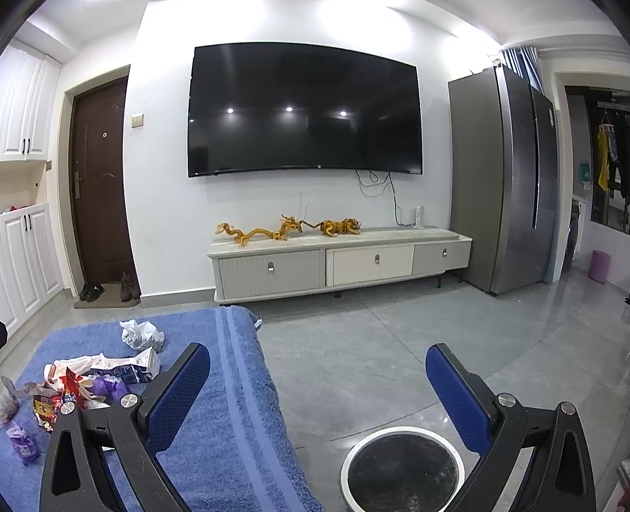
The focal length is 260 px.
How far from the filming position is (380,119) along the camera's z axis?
59.60 inches

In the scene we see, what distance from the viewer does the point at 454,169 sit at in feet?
5.957

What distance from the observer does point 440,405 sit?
75.3cm

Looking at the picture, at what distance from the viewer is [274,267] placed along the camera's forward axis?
1368mm

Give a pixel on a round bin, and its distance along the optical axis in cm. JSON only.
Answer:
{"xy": [402, 476], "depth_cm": 42.3}

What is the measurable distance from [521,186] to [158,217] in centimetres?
243.8

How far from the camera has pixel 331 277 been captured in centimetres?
149.2

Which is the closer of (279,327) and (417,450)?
(417,450)

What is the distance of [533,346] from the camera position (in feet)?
3.142

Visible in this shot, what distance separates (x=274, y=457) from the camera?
0.222 m

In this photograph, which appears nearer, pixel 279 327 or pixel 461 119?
pixel 279 327

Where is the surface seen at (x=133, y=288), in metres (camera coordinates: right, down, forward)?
(-1.413, 0.228, 1.624)

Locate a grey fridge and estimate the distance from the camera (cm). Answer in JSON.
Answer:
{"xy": [507, 181], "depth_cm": 133.3}

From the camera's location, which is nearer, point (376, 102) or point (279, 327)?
point (279, 327)

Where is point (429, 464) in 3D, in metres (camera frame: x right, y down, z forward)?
(0.259, 0.467, 0.393)

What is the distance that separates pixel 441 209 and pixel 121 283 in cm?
265.6

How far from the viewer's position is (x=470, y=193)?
1.693 meters

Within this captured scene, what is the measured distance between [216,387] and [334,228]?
131.2 cm

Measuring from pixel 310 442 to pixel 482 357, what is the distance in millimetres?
895
